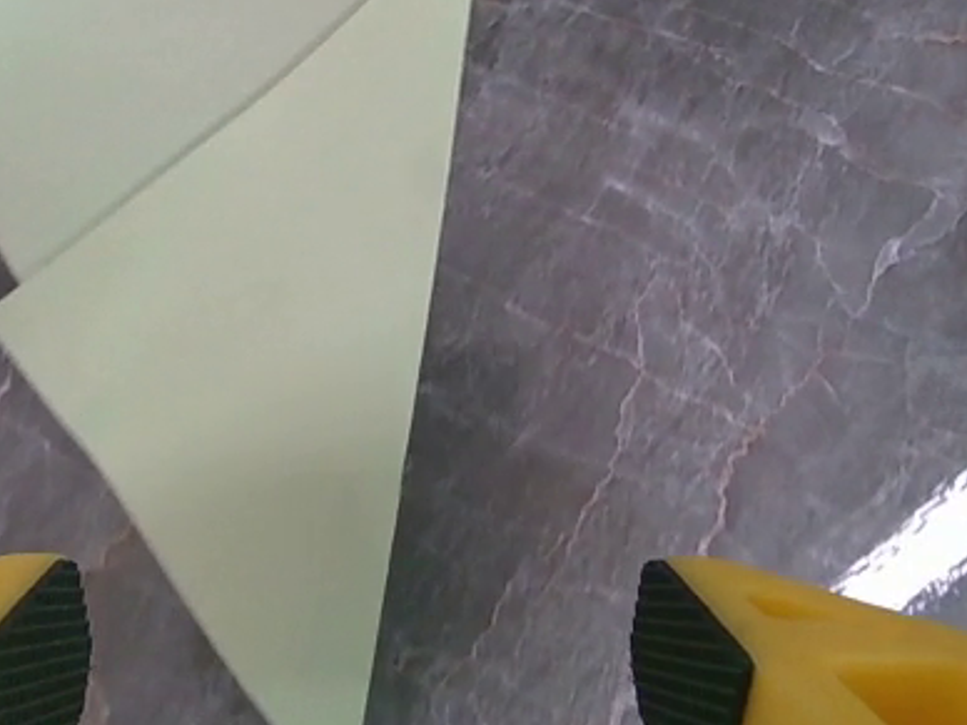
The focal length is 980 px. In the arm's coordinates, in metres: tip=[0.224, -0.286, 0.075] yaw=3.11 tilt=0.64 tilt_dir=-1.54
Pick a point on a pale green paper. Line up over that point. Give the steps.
Pale green paper: pixel (185, 138)
Going straight down, the gripper lands at: (384, 530)
Offset right in the picture ≈ -0.031 m
Offset up in the picture ≈ 0.064 m
Picture right, in the arm's axes = (cos(yaw), sin(yaw)) = (cos(3.11), sin(3.11)) = (-1.000, 0.032)
Picture up, in the arm's axes = (-sin(yaw), cos(yaw)) = (-0.032, -1.000)
Move = offset right × picture right + offset up × picture up = -0.031 × (-1.000, 0.032) + 0.064 × (-0.032, -1.000) = (0.029, -0.065) m
Goal = tip + move = (0.224, -0.286) + (0.029, -0.065) = (0.253, -0.351) m
Distance to move = √(0.029² + (-0.065)²) = 0.071 m
Lined up before the move (within 0.02 m)? 0.071 ≥ 0.02, so no
